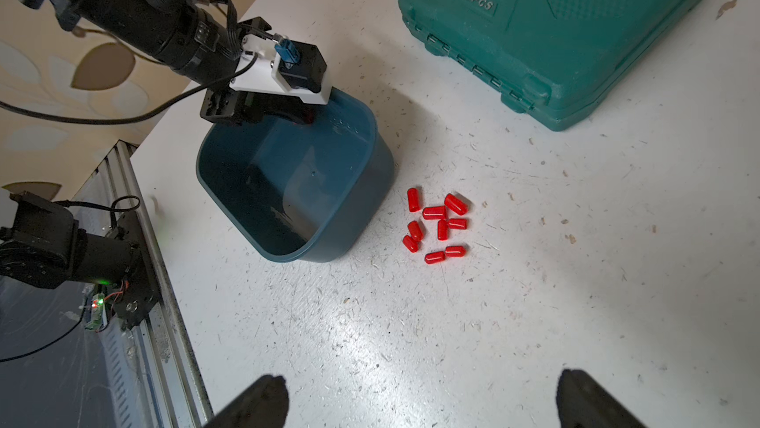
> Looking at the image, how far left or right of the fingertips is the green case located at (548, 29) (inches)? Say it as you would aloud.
Four inches to the right
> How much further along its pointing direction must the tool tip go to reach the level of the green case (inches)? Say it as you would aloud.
Nine inches
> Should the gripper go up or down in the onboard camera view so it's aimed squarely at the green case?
Up
